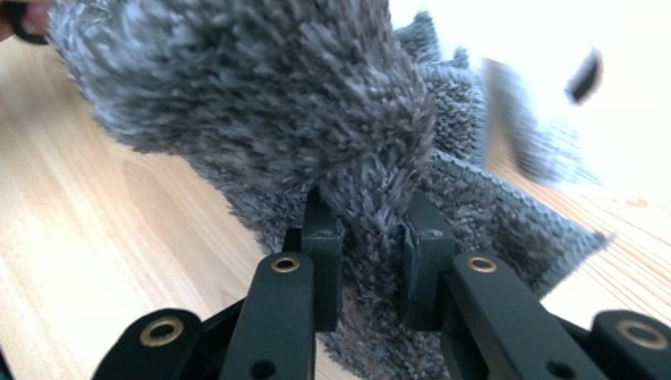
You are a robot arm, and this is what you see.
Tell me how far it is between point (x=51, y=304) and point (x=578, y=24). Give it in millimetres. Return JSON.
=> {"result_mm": 418}
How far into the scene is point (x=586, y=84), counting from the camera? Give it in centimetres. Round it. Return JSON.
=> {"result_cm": 24}
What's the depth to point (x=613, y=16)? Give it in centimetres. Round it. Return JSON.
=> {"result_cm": 25}
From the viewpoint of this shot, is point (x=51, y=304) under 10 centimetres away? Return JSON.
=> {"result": false}
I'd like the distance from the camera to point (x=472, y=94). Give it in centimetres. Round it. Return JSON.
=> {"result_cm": 21}
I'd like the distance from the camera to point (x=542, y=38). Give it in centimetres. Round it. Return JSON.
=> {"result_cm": 25}
